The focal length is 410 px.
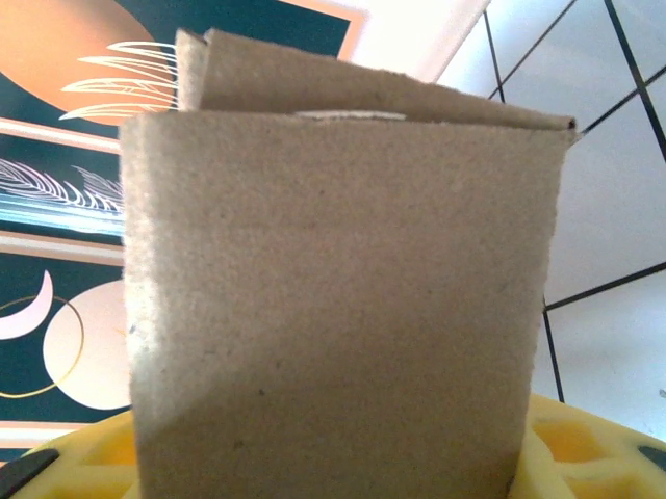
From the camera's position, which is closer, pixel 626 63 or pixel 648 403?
pixel 648 403

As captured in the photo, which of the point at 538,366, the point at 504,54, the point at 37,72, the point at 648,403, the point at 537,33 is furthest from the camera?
the point at 37,72

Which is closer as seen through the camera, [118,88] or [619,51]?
[619,51]

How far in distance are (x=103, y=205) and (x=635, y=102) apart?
2.914 feet

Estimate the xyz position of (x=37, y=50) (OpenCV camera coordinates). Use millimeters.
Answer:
(-359, -248, 496)

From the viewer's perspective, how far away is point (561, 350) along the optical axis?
0.840 ft

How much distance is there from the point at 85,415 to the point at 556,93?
0.873 metres

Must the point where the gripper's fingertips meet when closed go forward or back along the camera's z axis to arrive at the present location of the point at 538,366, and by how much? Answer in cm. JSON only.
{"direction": "forward", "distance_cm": 17.9}

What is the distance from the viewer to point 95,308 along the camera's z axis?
32.39 inches

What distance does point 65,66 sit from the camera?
0.517 m

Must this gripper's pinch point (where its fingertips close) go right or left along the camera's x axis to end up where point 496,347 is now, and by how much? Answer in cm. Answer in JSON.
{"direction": "right", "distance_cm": 2.1}

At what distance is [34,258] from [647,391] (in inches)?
38.43

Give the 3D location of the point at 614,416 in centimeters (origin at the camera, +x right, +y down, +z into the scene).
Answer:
(15.0, 8.7, 21.6)

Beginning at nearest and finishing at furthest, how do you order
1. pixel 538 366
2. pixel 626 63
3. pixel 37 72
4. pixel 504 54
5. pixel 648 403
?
pixel 648 403, pixel 626 63, pixel 538 366, pixel 504 54, pixel 37 72

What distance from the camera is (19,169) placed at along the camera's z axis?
73.5 cm

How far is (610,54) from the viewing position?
0.818ft

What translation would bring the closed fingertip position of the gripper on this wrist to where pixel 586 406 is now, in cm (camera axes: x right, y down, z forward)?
(14.3, 5.4, 14.0)

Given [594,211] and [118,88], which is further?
[118,88]

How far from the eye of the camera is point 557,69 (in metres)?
0.291

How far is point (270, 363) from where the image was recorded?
2.18 inches

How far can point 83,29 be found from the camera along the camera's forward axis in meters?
0.469

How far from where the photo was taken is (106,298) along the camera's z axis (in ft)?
2.743

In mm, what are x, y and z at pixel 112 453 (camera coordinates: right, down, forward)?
(-34, 31, 64)

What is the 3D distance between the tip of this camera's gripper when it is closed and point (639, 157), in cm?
22.7

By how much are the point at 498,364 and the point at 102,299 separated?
3.024 ft

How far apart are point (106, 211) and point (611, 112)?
0.893 metres

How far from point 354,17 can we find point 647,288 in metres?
0.388
